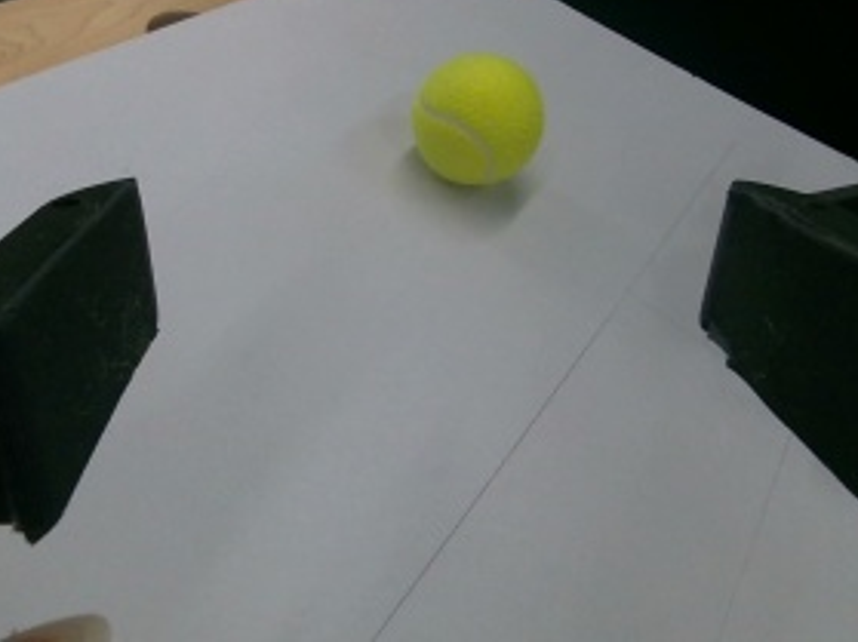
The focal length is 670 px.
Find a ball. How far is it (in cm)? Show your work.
Position in the image: (478, 118)
Edges: (478, 53), (478, 185)
Span in the image = 185 - 53 = 132 px
Physical span ≈ 6.3 cm
Depth = focal length · physical span / span in the image = 670 · 6.3 / 132 = 32.0 cm
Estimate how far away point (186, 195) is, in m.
0.31
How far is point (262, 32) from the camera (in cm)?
41.5
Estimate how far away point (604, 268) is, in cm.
33.9
